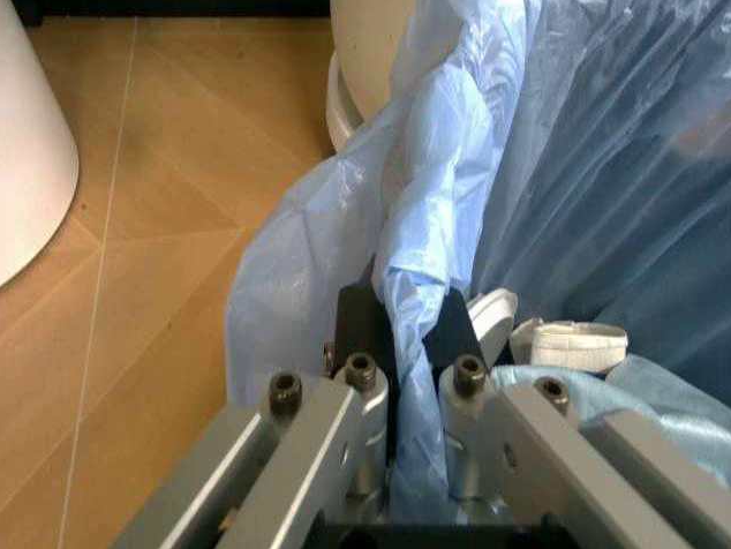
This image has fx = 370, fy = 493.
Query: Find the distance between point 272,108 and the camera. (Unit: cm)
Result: 69.3 centimetres
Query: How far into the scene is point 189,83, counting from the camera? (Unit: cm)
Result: 69.1 centimetres
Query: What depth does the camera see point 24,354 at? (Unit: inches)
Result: 17.5 inches
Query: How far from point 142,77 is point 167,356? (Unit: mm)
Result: 435 millimetres
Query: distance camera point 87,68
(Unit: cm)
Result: 67.0 centimetres
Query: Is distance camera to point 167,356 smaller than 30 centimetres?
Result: nope
